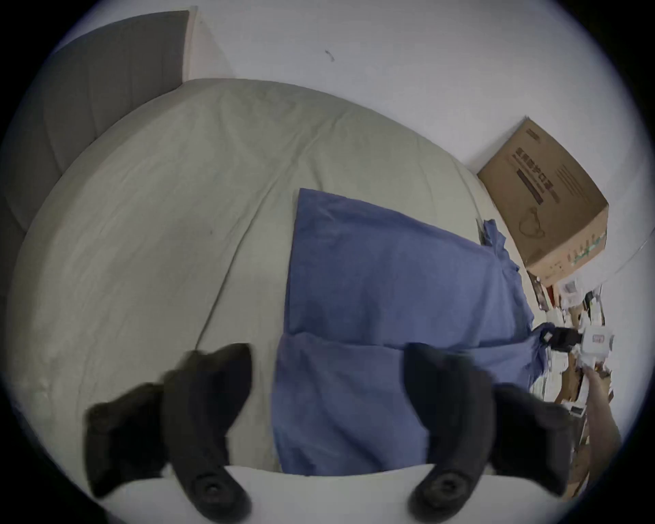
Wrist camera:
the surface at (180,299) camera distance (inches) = 5.5
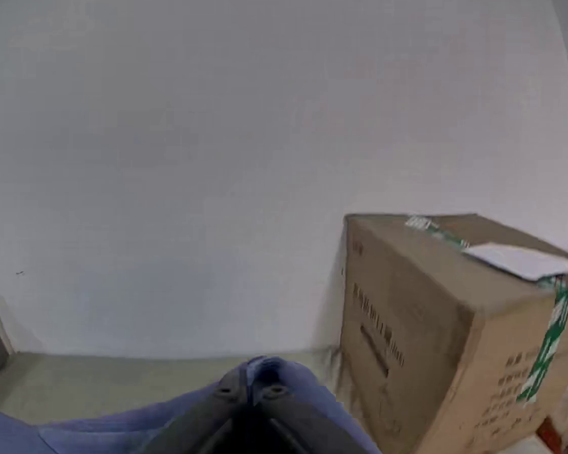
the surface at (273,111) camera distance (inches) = 32.2
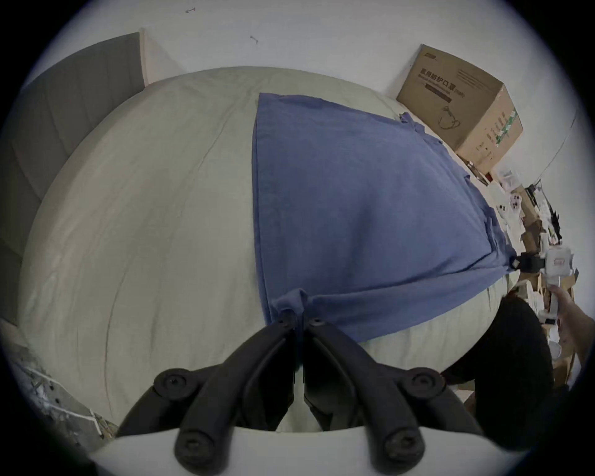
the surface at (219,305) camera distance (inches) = 4.7
